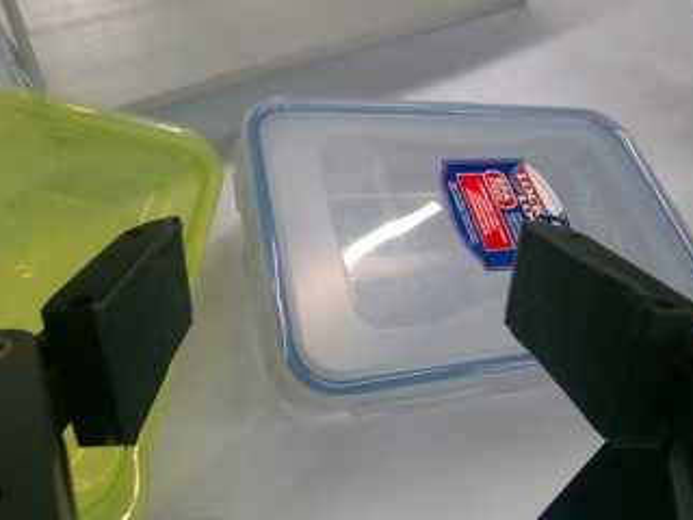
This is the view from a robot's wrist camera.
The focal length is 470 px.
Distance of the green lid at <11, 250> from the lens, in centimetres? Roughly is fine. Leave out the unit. 19
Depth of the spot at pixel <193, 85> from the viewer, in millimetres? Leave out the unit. 256
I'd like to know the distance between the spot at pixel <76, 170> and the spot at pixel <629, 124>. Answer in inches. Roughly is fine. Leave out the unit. 15
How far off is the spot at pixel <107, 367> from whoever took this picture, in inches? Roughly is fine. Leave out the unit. 3
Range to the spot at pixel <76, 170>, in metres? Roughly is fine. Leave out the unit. 0.22
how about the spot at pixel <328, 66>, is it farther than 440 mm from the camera No.
